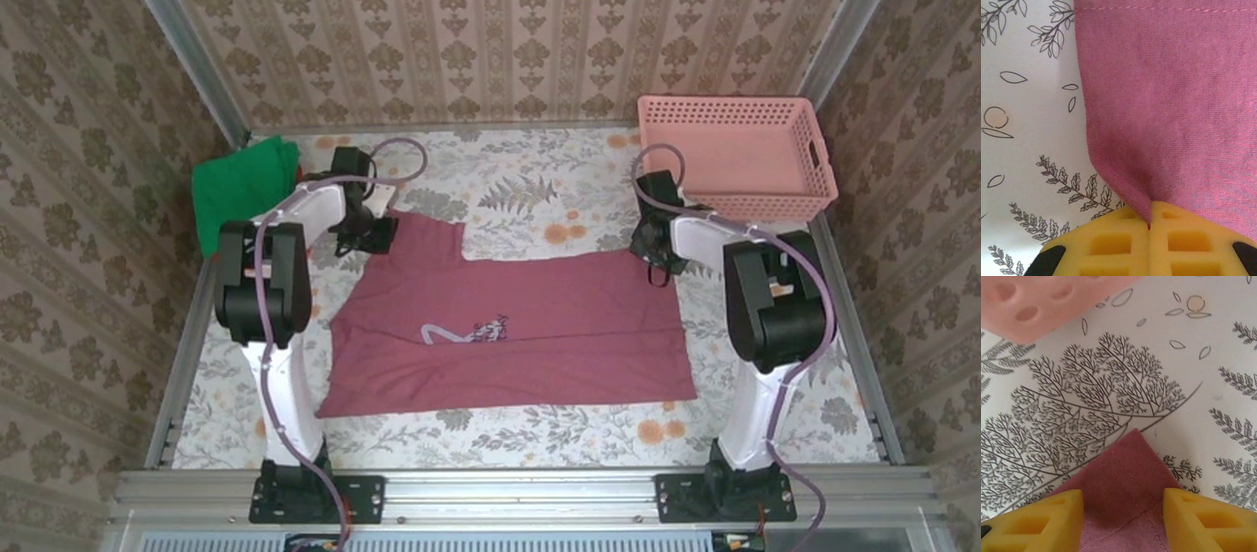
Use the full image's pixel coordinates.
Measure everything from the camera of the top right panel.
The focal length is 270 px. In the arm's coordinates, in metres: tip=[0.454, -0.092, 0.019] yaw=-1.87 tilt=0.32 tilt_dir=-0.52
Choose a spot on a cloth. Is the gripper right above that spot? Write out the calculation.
Cloth: pixel (1217, 122)
Going straight down, the gripper lands at: (1148, 214)
Offset right in the image ≈ 0.021 m
Offset up in the image ≈ 0.033 m
Image right, in the arm's axes = (cos(yaw), sin(yaw)) = (cos(-1.87), sin(-1.87)) = (-0.295, -0.956)
Image up, in the arm's axes = (-sin(yaw), cos(yaw)) = (0.956, -0.295)
Move = offset right × image right + offset up × image up = 0.021 × (-0.295, -0.956) + 0.033 × (0.956, -0.295) = (0.025, -0.030) m
New position = tip + move = (0.454, -0.092) + (0.025, -0.030) = (0.479, -0.122) m
Length of the move = √(0.025² + (-0.030)²) = 0.039 m
Lined up (within 0.02 m)? 0.039 ≥ 0.02, so no
